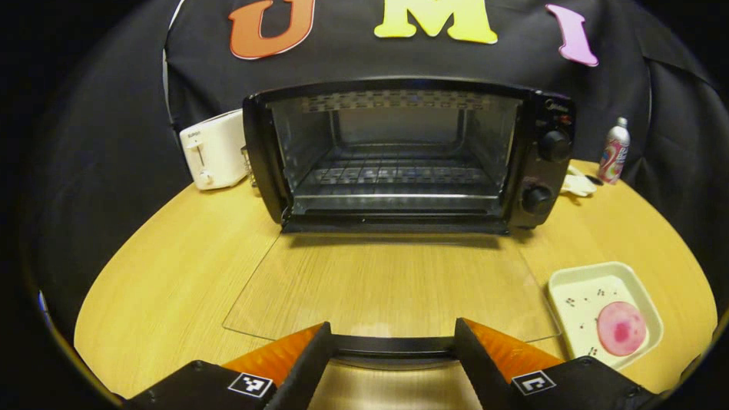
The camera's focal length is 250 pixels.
Query: farther from camera: the white toaster at pixel (215, 150) or the pale square tray at pixel (584, 273)?
Result: the white toaster
Query: farther from camera: the surface at (509, 390) or the surface at (352, 310)?
Result: the surface at (352, 310)
Query: farther from camera: the surface at (229, 282) or the surface at (534, 272)?
Result: the surface at (229, 282)
Query: farther from camera: the surface at (296, 168) or the surface at (395, 321)?
Result: the surface at (296, 168)
Query: Quick one: depth of the surface at (405, 253)? Report lengths in millimetres.
Result: 274 mm
Query: Estimate, in the real 3D scene, the distance from the white toaster at pixel (215, 150) to the pale square tray at pixel (584, 273). Report lengths in millimetres.
Result: 643 mm
